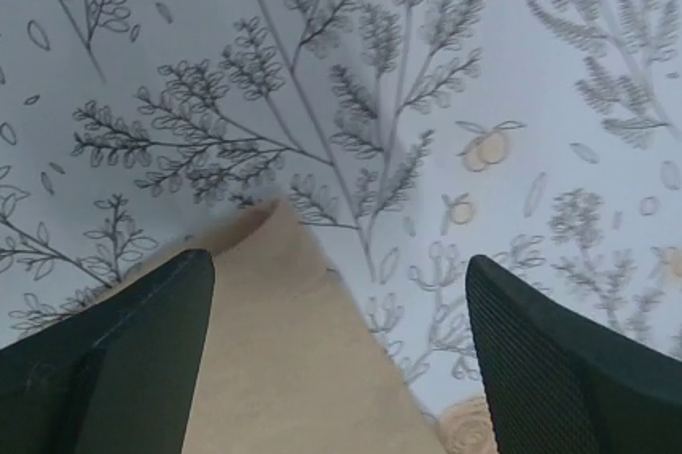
From the fingertips, the distance to the tan t-shirt @ (274, 426) comes to 7.0cm.
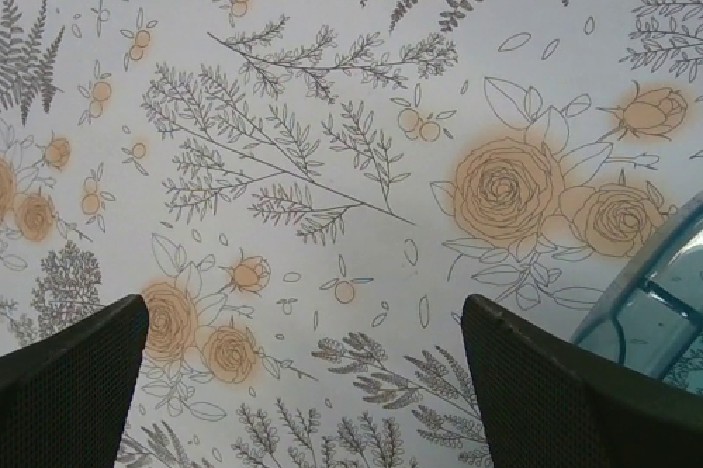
From the fingertips, the distance to the basin @ (688, 271) comes to 9.0cm.
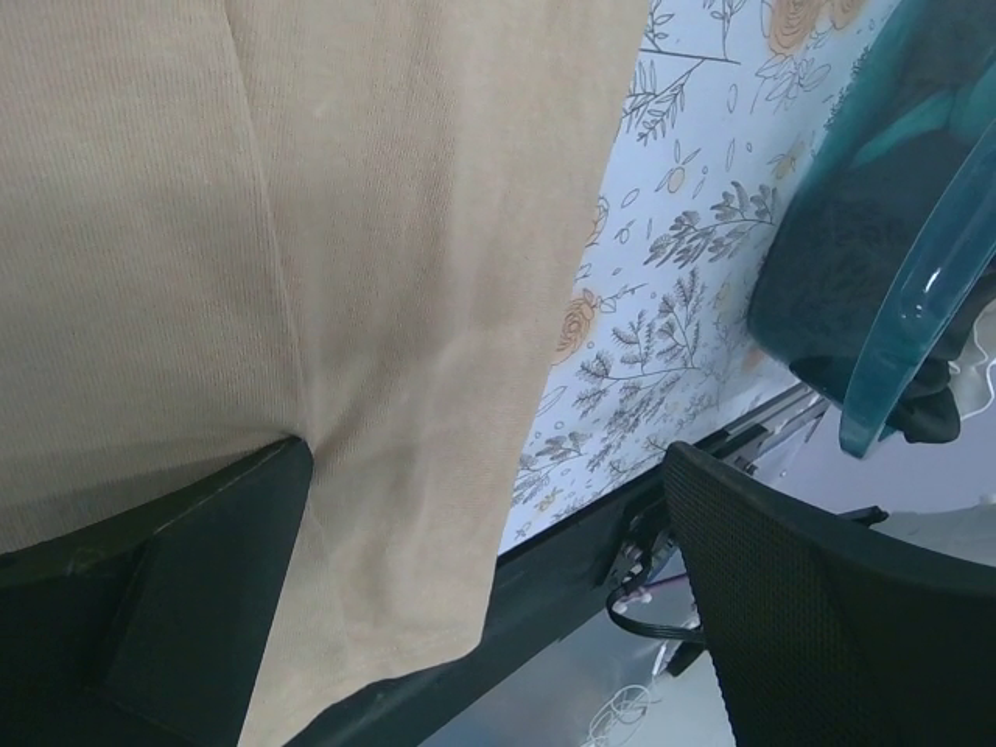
From the fingertips, the distance to the tan cloth @ (360, 280) comes to 5.0cm.
